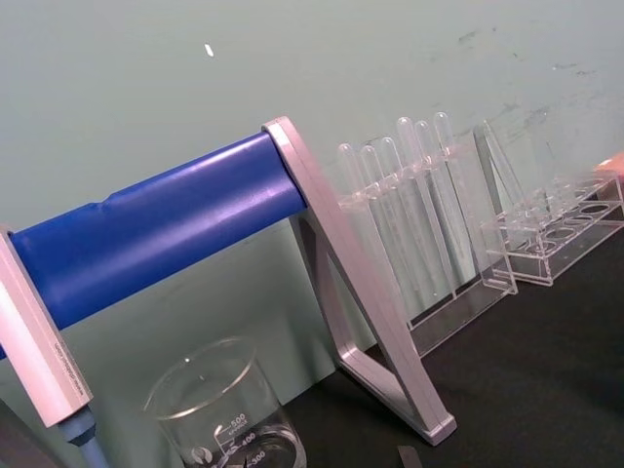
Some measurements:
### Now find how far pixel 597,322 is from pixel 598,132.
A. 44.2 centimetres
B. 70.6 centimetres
A.

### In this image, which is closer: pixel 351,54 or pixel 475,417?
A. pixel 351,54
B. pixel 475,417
B.

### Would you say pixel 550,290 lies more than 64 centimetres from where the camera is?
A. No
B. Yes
A.

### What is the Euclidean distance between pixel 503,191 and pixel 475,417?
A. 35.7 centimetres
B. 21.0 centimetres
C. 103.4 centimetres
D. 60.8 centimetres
A.

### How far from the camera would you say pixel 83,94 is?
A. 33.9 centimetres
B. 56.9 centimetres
A.

